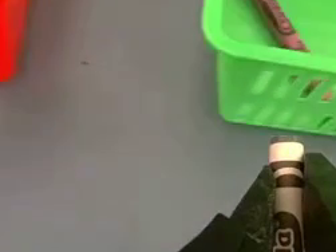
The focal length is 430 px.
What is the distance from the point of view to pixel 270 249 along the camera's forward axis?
0.212ft

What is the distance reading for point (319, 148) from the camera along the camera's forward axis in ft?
0.51

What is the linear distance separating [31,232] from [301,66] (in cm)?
9.1

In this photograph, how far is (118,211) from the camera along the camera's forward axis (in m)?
0.14

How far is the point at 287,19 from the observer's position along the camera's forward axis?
0.17 metres

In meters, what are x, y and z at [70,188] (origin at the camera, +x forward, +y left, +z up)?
(0.141, 0.029, -0.019)

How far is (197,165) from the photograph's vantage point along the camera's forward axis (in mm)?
147

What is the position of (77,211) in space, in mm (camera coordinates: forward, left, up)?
(138, 27, -26)

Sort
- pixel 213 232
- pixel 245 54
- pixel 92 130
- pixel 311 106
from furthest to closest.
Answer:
pixel 92 130 > pixel 311 106 > pixel 245 54 > pixel 213 232

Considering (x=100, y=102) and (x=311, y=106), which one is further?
(x=100, y=102)

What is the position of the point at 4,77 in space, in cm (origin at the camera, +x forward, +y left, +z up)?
(14.8, 5.2, 1.6)

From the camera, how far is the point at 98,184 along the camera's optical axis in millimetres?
142

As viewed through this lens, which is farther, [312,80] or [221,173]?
[221,173]

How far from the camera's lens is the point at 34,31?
0.546 feet

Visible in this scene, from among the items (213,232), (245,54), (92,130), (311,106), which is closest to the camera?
(213,232)

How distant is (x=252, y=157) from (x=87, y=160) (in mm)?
55

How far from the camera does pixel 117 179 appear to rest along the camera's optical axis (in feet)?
0.47

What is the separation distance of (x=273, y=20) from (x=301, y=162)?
0.296 ft

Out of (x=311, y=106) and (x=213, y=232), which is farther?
(x=311, y=106)

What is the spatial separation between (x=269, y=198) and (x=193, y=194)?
0.06 meters

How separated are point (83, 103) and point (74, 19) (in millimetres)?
38

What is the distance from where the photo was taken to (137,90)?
6.25 inches

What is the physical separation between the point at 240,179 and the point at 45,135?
6.6 centimetres
